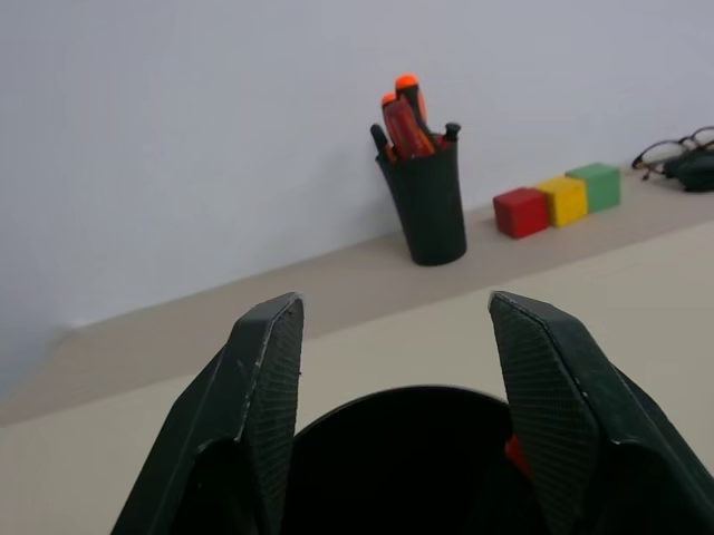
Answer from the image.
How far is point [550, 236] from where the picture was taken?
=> ~45.7 cm
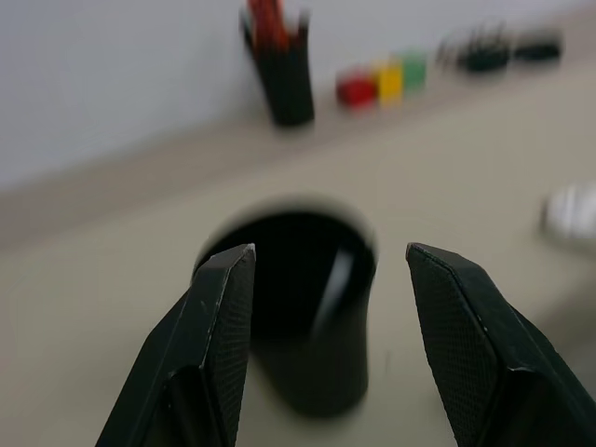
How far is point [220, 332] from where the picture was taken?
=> ~6.7 cm
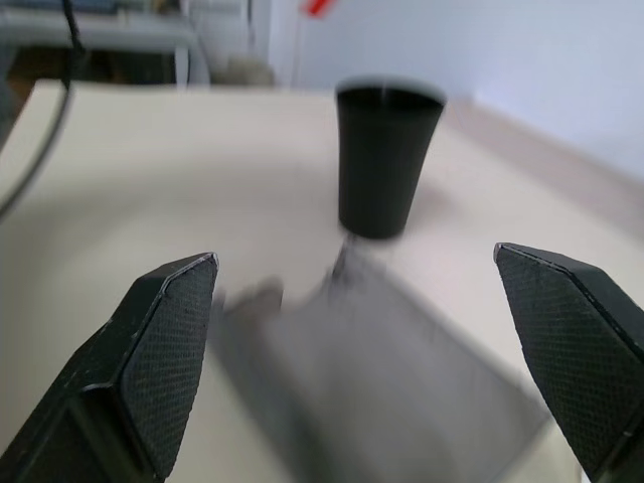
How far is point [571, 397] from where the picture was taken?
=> ~7.1 cm
